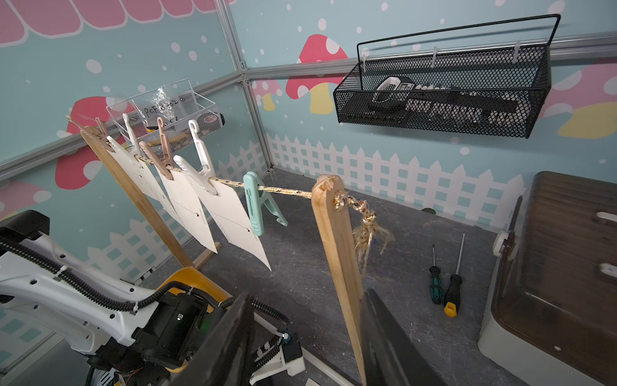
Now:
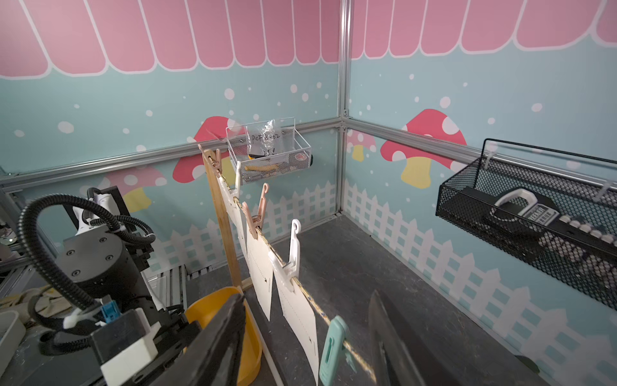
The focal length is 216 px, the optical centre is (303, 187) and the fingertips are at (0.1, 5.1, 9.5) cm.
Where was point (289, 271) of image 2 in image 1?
[204, 173]
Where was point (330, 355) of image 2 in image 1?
[252, 206]
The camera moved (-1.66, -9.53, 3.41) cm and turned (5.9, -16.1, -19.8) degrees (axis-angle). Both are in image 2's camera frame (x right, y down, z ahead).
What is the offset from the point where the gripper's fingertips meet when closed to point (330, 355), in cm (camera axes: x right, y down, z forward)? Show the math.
In image 1: (252, 206)
Lens distortion: small
With the camera's turn undone = (252, 206) rotated by (-5.9, 16.1, 19.8) degrees = (305, 220)
Disparity in y = 220 − 355 = -135 px
Pixels from centre = 220 − 187 = 33 px
Depth = (focal length × move down − pixels from centre × move ahead) ÷ disparity = (216 × (-9.53) − 33 × 3.41) ÷ (-135) = (-2058.48 − 112.53) ÷ (-135) = -2171.01 ÷ (-135) = 16.1 cm
Right of the camera ≈ 2.0 cm
Down from the camera ≈ 11.7 cm
Offset = (right, down, depth) − fingertips = (2.0, 11.7, 16.1) − (0.1, 5.1, 9.5) = (1.9, 6.6, 6.6) cm
Between the fingers? no
